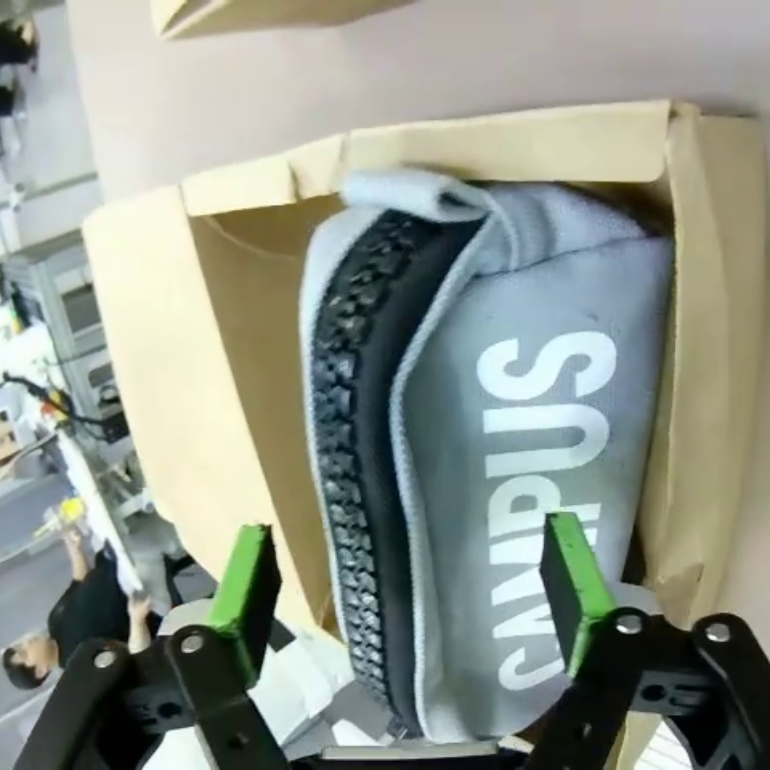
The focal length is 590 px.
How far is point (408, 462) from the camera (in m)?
0.137
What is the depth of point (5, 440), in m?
2.289
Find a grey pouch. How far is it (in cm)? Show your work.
Location: (496, 408)
Endpoints: (310, 448), (642, 469)
Apparent size = √((642 − 310)² + (469 − 448)²) = 333 px
Physical size ≈ 8.7 cm
Depth = focal length × physical size ÷ apparent size = 590 × 8.7 ÷ 333 = 15.4 cm
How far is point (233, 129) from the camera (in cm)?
31.1
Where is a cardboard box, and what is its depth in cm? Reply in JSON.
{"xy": [198, 260], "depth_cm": 22.1}
